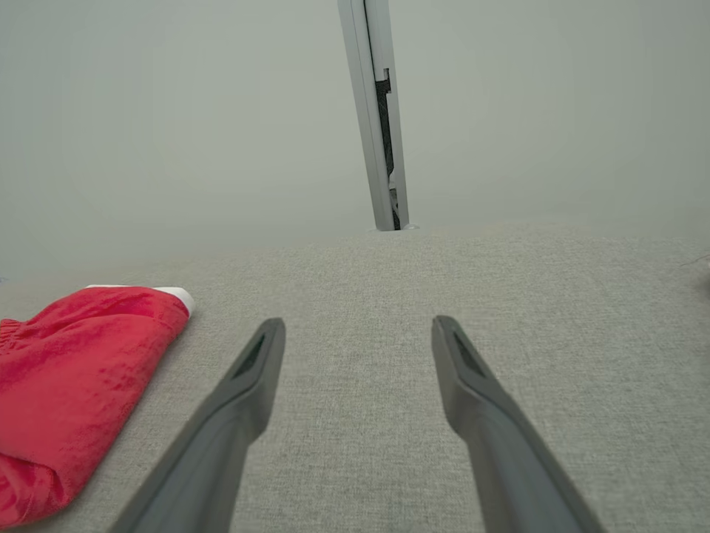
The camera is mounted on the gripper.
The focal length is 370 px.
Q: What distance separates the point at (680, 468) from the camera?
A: 14.4 centimeters
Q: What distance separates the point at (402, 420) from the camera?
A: 18.4 centimeters
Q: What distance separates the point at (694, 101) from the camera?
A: 53.7 centimeters
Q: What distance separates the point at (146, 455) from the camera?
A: 19.0 centimeters
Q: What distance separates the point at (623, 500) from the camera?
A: 13.8 centimeters
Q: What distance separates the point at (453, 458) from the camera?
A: 16.3 centimeters
